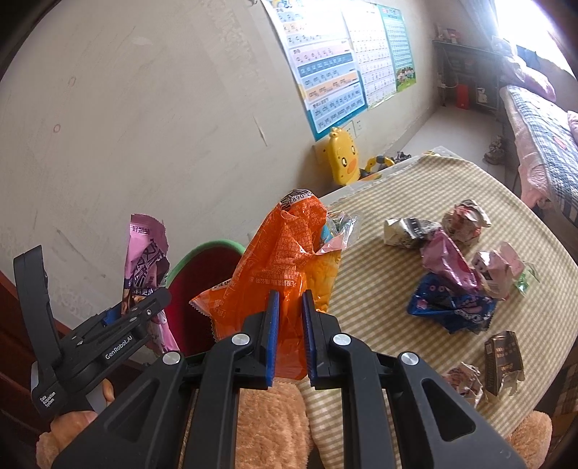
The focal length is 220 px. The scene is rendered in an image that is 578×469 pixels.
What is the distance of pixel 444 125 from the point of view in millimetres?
1277

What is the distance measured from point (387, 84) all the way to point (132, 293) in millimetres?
1316

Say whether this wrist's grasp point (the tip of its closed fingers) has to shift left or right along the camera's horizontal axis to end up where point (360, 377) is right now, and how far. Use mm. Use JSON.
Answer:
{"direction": "right", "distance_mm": 21}

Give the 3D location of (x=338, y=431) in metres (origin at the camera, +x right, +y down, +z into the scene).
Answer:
(0.056, 0.213, 0.179)

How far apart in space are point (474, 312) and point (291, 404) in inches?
9.39

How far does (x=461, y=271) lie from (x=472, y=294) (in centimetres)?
3.3

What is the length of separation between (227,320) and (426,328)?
23.7 centimetres

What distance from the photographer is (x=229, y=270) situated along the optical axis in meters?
0.429

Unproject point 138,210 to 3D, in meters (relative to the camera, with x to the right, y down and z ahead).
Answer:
(-0.364, -0.079, 0.443)

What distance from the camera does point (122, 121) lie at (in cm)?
32.5

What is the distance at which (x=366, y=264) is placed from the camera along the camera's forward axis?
1.031 feet

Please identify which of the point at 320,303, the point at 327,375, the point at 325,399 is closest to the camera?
the point at 327,375

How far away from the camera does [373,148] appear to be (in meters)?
0.998

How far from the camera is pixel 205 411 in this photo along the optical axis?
43 millimetres

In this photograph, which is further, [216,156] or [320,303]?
[216,156]

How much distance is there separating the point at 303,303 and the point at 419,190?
0.382 m

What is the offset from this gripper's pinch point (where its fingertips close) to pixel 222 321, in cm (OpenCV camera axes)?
(-4.5, 1.5, 0.6)

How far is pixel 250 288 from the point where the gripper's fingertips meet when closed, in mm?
26

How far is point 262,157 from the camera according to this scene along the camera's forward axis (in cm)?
62.6

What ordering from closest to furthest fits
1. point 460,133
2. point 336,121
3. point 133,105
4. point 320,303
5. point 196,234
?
point 320,303
point 133,105
point 196,234
point 336,121
point 460,133

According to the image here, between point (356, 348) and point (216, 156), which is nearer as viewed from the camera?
point (356, 348)

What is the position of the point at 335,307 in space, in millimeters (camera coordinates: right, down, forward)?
(62, 86, 288)

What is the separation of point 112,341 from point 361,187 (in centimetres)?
45.3

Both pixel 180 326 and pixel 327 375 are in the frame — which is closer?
pixel 327 375

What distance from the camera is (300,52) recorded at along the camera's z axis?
1.690 ft

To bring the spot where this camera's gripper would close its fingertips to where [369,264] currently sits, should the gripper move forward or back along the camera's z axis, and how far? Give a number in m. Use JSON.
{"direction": "forward", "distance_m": 0.183}

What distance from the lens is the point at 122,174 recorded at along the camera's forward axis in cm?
38.0
